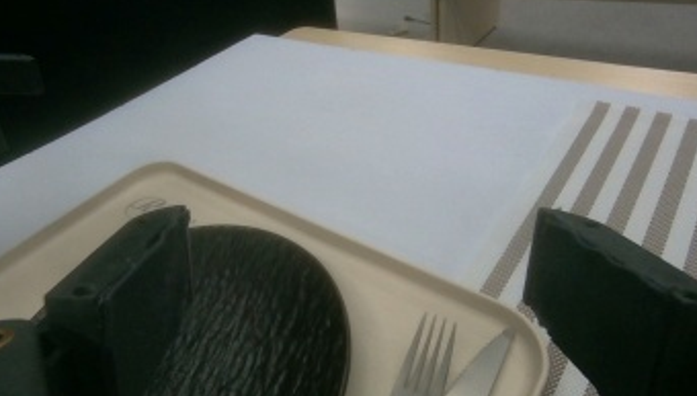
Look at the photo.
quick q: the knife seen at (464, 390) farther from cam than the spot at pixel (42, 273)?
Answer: no
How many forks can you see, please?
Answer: There is one fork in view.
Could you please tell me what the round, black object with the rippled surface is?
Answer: It looks like a black plate with a textured surface.
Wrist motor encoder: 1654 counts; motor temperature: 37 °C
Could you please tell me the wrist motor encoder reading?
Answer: 1654 counts
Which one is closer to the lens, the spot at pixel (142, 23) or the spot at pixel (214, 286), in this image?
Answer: the spot at pixel (214, 286)
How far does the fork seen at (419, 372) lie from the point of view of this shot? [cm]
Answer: about 23.4 cm
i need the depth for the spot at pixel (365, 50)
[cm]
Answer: about 62.4 cm
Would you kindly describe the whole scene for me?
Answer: A beige tray sits on a table with a white covering, holding a dark round plate and some metal cutlery. A striped mat lies to the right, and two dark gripper fingers reach in from the sides of the view.
